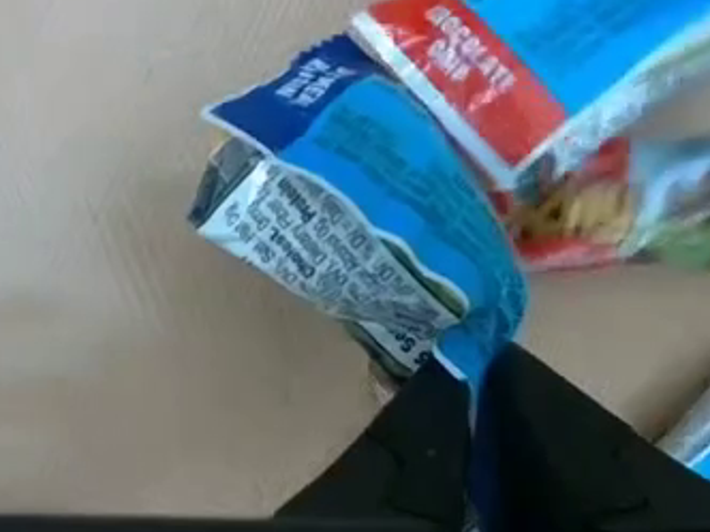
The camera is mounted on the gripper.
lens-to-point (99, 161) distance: 5.0 inches
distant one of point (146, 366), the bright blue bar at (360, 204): Point (146, 366)
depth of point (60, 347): 5.0 inches
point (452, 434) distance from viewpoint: 2.9 inches
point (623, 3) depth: 4.5 inches
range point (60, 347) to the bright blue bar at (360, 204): 2.7 inches
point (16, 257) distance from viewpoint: 4.9 inches
